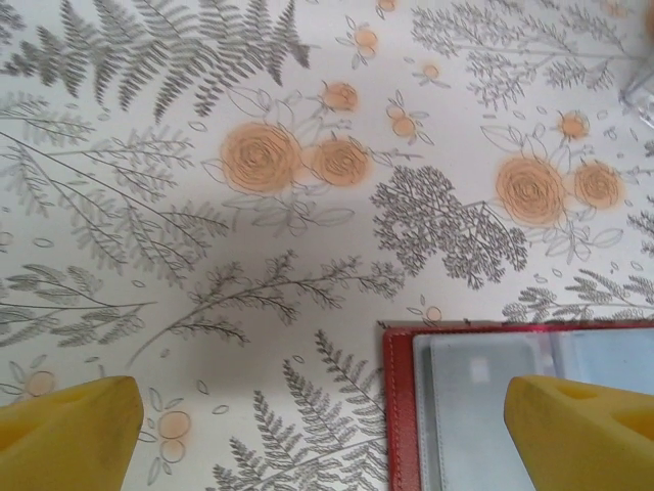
1. fingertips to the card holder seen at (400, 409) under 7 centimetres?
a: No
b: Yes
a
